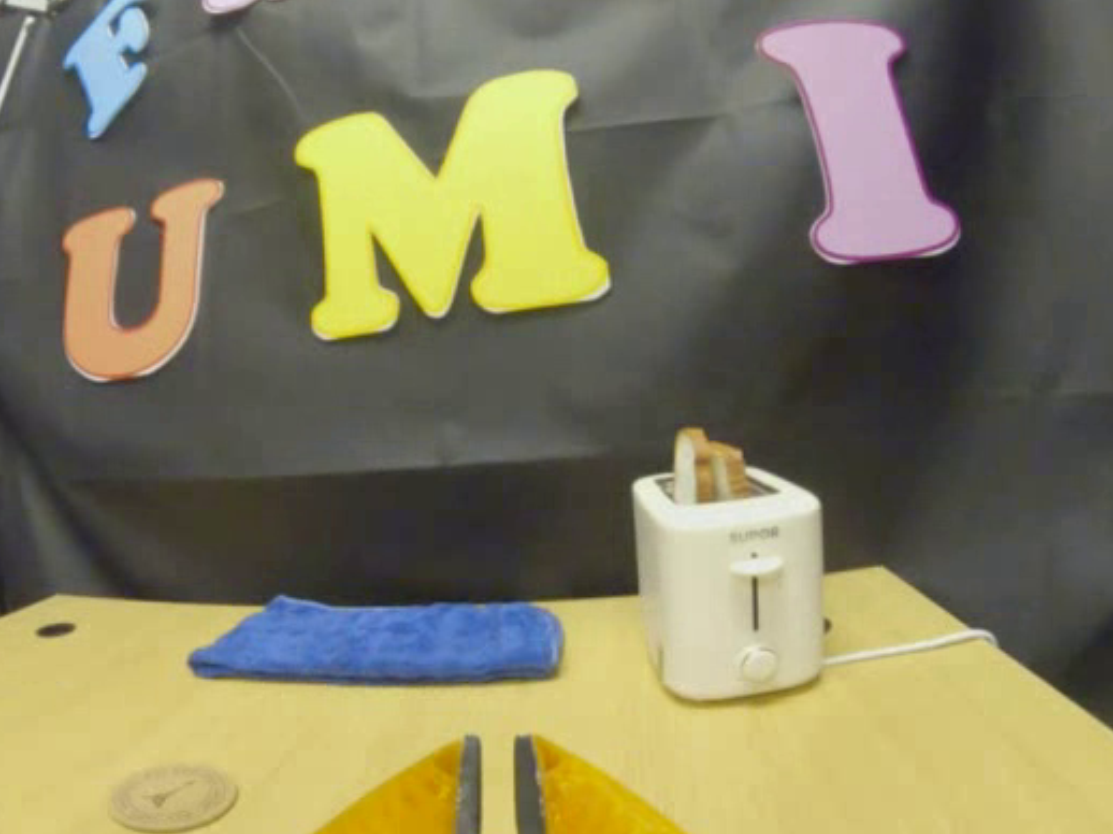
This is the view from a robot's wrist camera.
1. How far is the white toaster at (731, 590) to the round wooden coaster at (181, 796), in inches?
16.1
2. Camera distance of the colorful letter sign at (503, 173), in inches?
27.6
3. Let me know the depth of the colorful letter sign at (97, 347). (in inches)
34.1
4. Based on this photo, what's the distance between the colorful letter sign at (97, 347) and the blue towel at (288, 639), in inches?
23.4
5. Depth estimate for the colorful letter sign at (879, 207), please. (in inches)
21.9
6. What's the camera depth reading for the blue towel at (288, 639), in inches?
24.6
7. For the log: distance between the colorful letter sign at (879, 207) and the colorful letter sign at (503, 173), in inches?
15.7
